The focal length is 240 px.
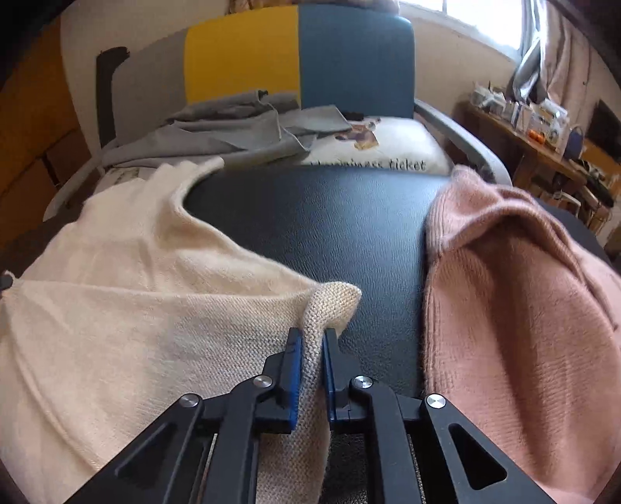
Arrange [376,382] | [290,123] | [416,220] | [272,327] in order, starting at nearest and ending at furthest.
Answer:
[376,382] → [272,327] → [416,220] → [290,123]

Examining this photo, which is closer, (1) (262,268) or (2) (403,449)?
(2) (403,449)

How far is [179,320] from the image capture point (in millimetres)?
134

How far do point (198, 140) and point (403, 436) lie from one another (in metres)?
0.66

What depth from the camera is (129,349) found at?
0.394ft

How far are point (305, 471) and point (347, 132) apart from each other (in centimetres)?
61.5

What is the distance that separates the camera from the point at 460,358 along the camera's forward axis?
123 mm

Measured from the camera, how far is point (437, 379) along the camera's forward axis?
4.59 inches

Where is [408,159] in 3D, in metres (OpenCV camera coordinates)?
(0.236, -0.268, 0.491)

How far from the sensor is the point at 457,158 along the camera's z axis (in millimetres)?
497

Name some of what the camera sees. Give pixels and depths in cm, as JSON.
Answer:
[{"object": "cream sweater", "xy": [117, 310], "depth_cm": 13.7}]

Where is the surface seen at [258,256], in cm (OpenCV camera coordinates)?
(-3.8, -1.2, 17.9)

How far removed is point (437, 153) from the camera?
493 mm

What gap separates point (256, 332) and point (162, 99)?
87.9cm

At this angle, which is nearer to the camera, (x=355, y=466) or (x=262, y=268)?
(x=355, y=466)

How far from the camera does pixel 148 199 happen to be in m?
0.23

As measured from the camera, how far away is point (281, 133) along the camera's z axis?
1.597 ft

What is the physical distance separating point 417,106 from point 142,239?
0.85 m
